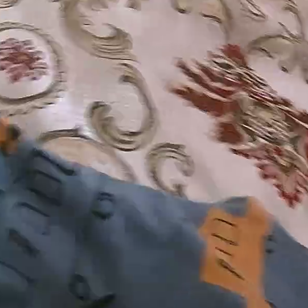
Q1. What depth would a depth sensor at the camera report for the surface at [173, 15] (cm)? No need to be exact. Leave out the unit.
A1. 36

Q2. Please report the distance between the lens and the surface at [46, 112]. I need it in cm. No need to be exact. Leave out the unit.
A2. 20

Q3. Tell me the distance from the viewpoint to the surface at [234, 307]. I need it in cm. No need to be exact. Leave out the unit.
A3. 16

Q4. Distance between the surface at [150, 12] and the surface at [46, 112] please
I need it in cm. No need to be exact. Leave out the unit.
A4. 19

Q5. the surface at [223, 110] vs the surface at [62, 198], which is further away
A5. surface at [223, 110]

